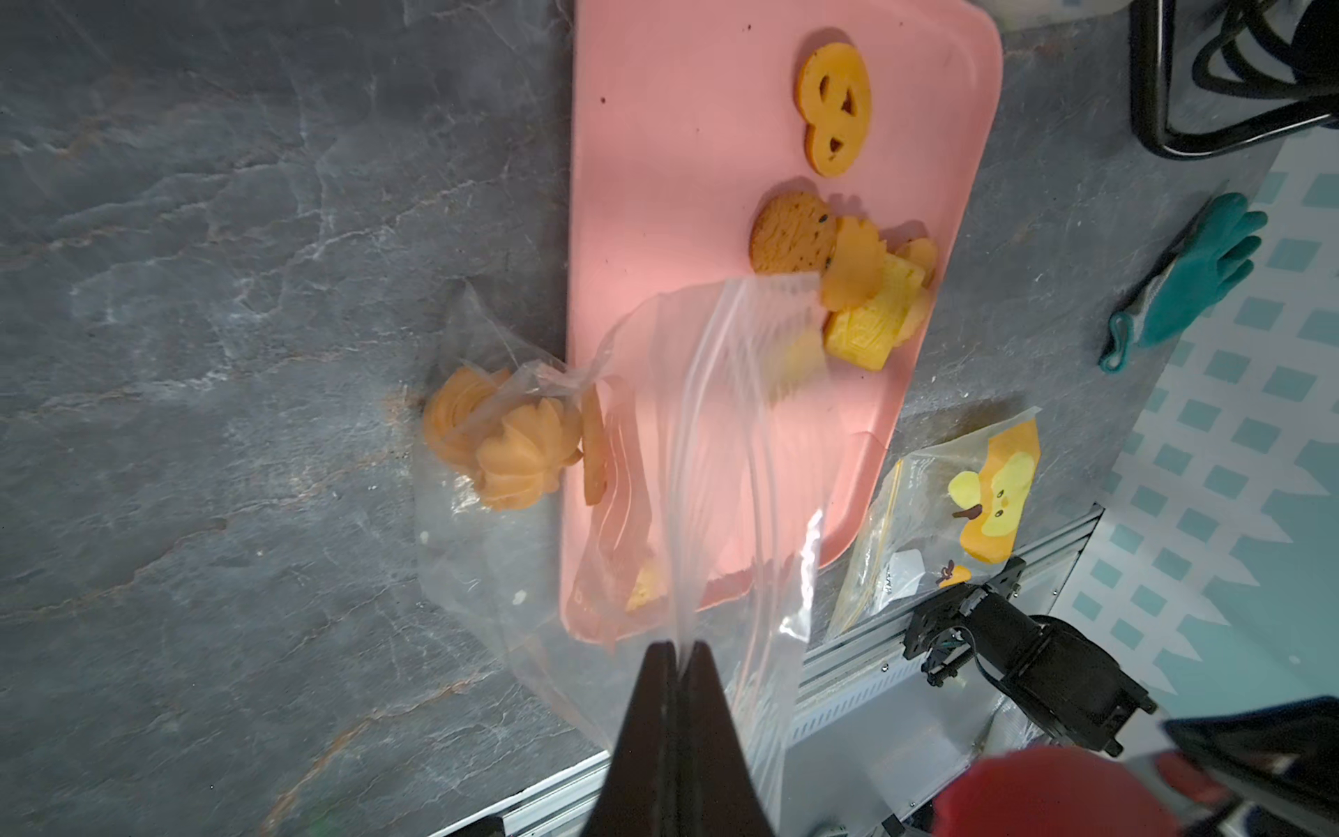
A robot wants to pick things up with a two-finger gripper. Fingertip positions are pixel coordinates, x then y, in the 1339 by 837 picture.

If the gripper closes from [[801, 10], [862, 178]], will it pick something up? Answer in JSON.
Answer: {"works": true}

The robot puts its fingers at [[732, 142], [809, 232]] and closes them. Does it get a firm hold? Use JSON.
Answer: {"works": false, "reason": "misses"}

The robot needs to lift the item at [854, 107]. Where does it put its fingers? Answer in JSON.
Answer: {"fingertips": [[780, 146], [877, 77]]}

